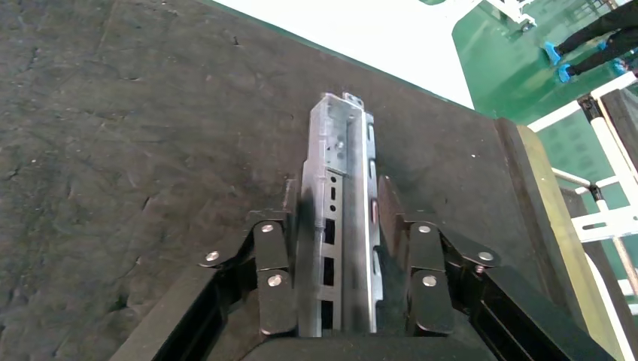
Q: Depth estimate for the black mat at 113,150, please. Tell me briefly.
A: I'd estimate 0.141 m.
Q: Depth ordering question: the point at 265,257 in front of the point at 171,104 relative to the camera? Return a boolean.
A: true
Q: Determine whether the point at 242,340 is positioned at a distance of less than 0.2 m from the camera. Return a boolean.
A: true
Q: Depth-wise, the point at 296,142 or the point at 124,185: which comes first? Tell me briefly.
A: The point at 124,185, by the look of it.
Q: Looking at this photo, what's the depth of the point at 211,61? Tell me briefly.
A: Close to 0.180 m.
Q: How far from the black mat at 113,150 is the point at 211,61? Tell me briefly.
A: The distance is about 0.073 m.
